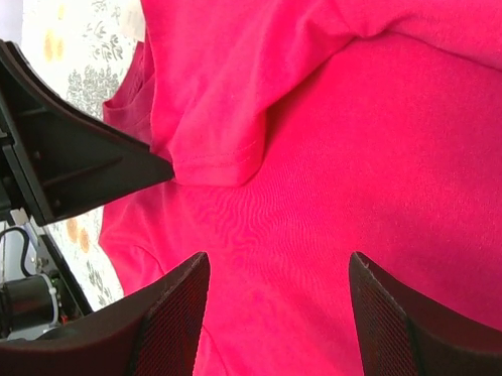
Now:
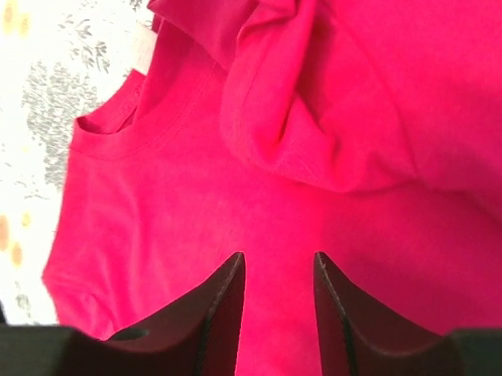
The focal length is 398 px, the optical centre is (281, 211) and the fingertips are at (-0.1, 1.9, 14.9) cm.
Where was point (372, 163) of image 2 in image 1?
[308, 36]
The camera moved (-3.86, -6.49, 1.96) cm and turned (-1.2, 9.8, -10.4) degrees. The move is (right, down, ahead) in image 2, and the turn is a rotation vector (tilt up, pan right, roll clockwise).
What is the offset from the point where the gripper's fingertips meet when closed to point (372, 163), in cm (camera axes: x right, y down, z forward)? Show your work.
Match in image 1: (308, 36)
Lens distortion: small
Corrected for the turn = (308, 36) rotated by (1.2, -9.8, 10.4) degrees = (272, 28)
Parallax in y = 28 - 163 = -135 px
Pixels from centre = 28 - 211 = -183 px
Depth = (focal length * move down - pixels from centre * move ahead) / parallax = (398 * (-6.49) - (-183) * 1.96) / (-135) = (-2583.02 - (-358.68)) / (-135) = -2224.34 / (-135) = 16.5 cm
Right of the camera = (x - centre x) * depth / focal length = (372 - 281) * 16.5 / 398 = 3.8 cm
Down from the camera = (y - centre y) * depth / focal length = (163 - 211) * 16.5 / 398 = -2.0 cm
Offset = (right, down, depth) - fingertips = (3.8, -2.0, 16.5) - (-0.1, 1.9, 14.9) = (3.9, -3.9, 1.6) cm
Would the fingertips close on that exact spot? no
